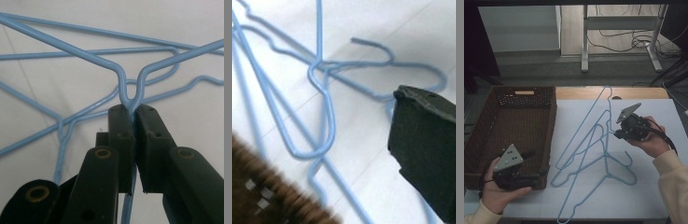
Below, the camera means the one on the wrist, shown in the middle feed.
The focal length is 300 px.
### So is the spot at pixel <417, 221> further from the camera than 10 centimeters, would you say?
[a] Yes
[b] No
a

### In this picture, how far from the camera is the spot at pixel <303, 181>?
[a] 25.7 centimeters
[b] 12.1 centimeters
a

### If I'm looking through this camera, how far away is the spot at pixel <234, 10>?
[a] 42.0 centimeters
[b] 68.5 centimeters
a

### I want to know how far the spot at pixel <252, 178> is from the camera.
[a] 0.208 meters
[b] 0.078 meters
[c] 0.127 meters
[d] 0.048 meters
c

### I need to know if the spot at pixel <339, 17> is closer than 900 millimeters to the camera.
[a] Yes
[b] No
a

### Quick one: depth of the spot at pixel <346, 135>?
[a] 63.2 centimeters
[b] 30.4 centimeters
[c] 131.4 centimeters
b

